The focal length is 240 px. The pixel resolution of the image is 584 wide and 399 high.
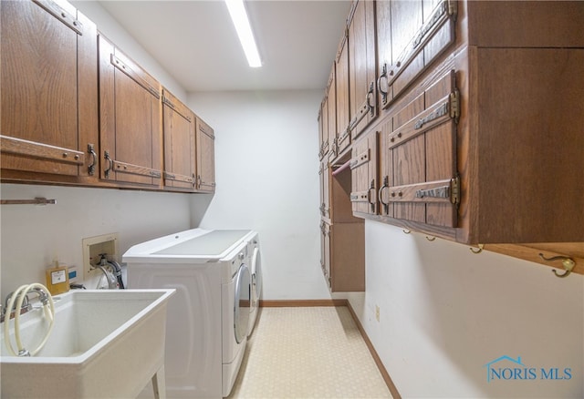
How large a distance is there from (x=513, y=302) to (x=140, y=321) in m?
1.33

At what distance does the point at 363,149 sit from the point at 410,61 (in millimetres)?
474

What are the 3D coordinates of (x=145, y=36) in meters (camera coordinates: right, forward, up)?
(-1.26, 2.10, 1.40)

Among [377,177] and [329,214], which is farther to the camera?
[329,214]

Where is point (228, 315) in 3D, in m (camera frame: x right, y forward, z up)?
(-0.42, 1.62, -0.77)

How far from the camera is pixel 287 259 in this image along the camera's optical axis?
3.13 m

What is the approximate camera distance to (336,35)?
209 cm

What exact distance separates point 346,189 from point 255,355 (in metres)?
1.67

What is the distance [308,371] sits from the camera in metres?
1.92

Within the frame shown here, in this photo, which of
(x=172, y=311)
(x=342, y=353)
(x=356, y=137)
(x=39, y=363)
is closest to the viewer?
(x=39, y=363)

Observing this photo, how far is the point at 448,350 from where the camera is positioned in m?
1.10

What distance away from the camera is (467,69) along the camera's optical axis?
1.64 feet

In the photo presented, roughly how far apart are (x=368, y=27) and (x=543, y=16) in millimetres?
712

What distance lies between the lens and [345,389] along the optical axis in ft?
5.72

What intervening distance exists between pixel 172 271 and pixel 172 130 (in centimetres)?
116

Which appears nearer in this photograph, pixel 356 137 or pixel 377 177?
pixel 377 177

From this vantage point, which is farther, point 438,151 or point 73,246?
point 73,246

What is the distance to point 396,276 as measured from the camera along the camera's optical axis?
1643 millimetres

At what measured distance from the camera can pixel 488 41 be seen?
50cm

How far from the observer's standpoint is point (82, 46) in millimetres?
1155

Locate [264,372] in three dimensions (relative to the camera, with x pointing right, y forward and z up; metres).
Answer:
(-0.22, 1.92, -1.36)

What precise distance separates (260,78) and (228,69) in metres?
0.38

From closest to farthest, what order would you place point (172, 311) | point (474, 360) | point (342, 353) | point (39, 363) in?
point (39, 363) → point (474, 360) → point (172, 311) → point (342, 353)
